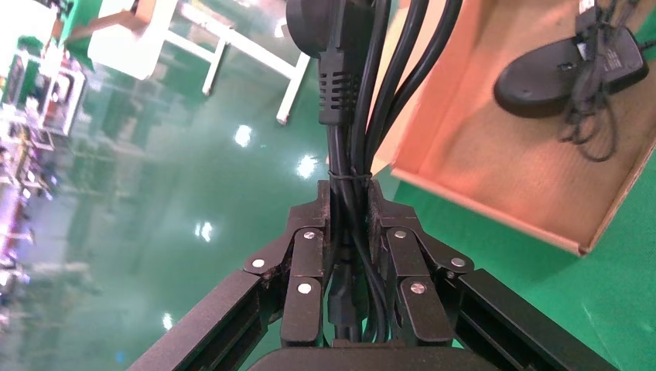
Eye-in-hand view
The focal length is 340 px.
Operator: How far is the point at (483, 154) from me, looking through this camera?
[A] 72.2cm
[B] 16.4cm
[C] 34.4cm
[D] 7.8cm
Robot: C
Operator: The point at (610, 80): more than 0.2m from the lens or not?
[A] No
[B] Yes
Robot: B
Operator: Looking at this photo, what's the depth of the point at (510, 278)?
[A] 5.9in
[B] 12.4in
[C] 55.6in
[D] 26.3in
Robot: B
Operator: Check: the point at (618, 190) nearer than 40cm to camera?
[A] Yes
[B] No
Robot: A
